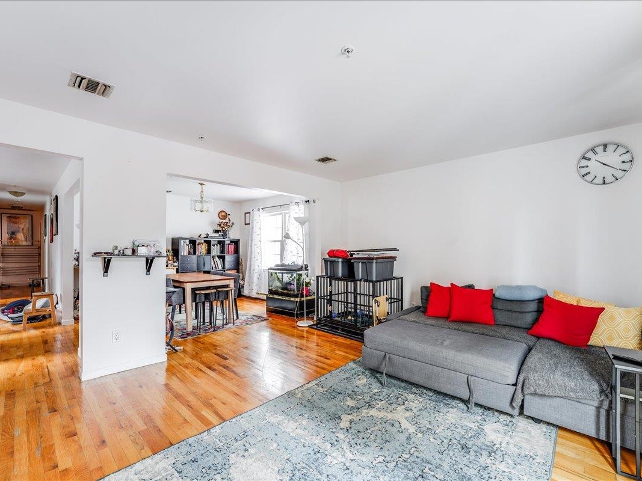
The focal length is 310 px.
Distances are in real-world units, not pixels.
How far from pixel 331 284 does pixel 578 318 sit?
295 cm

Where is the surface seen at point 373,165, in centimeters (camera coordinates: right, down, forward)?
(75, -106, 429)

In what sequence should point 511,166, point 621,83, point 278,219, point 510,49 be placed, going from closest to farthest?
1. point 510,49
2. point 621,83
3. point 511,166
4. point 278,219

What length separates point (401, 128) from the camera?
2.94m

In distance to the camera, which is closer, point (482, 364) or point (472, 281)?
point (482, 364)

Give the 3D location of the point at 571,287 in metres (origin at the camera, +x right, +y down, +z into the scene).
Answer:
(2.62, 0.49, 3.12)

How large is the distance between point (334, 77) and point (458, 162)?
8.39ft

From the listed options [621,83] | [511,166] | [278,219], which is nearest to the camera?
[621,83]

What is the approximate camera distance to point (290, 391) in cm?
265

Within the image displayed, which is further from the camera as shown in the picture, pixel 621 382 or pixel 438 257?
pixel 438 257

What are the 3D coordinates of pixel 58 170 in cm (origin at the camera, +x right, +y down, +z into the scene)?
(-375, -100, 449)

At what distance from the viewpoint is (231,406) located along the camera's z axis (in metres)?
2.42

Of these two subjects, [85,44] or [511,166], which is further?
[511,166]

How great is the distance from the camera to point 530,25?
5.08 feet

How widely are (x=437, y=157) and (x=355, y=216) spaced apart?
174 cm

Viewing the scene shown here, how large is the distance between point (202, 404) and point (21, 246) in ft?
33.4

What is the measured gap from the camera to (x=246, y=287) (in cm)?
741

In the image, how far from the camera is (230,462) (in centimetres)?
180

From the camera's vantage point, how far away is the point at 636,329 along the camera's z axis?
241 centimetres

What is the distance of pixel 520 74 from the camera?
1999 millimetres

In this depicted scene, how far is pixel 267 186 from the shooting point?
4.31 meters

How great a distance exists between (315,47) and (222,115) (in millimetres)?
1250

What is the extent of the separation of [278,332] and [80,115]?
130 inches
